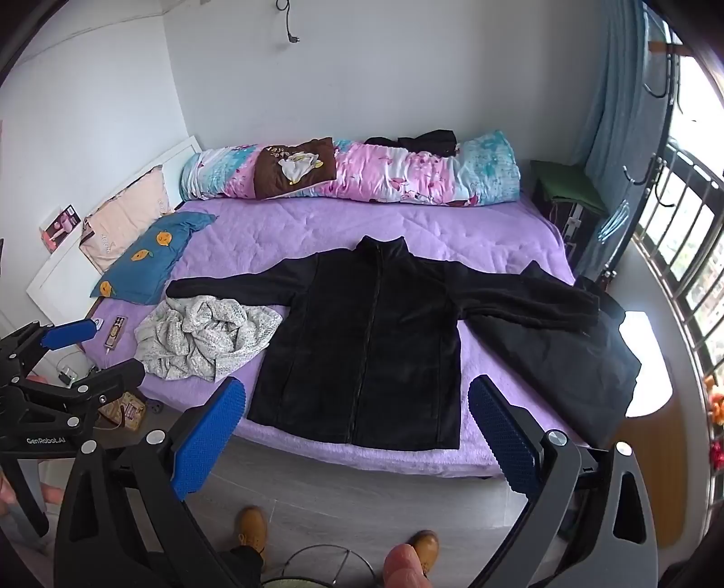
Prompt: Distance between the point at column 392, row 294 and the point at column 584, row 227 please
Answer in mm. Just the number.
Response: 1099

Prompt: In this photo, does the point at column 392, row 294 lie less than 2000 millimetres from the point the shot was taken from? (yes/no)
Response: yes

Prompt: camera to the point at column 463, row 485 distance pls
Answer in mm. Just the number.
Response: 841

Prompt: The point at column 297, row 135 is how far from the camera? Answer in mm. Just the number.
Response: 1453

